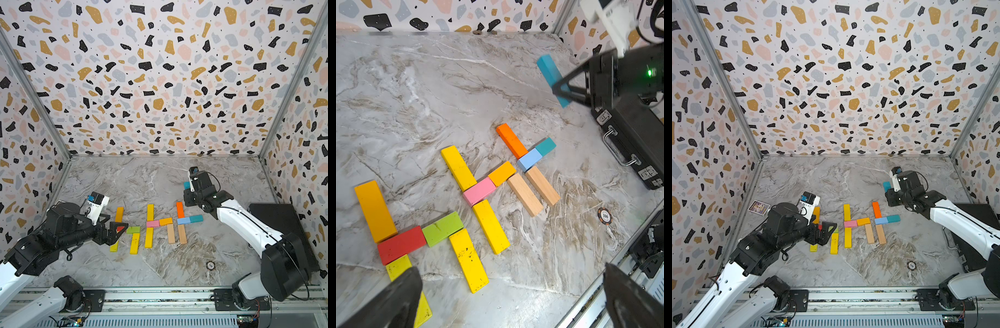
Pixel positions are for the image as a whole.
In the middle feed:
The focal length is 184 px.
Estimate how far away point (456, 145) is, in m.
0.394
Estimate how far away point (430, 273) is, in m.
0.282
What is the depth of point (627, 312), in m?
0.075
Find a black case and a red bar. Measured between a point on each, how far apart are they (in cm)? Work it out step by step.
Black case: pixel (650, 147), depth ≈ 52.3 cm
Red bar: pixel (401, 244), depth ≈ 27.5 cm
Gap in the image plane ≈ 58.2 cm
Depth gap = 52.3 - 27.5 = 24.8 cm
Total distance = √(gap in the image plane² + depth gap²) = √(58.2² + 24.8²) = 63.3 cm
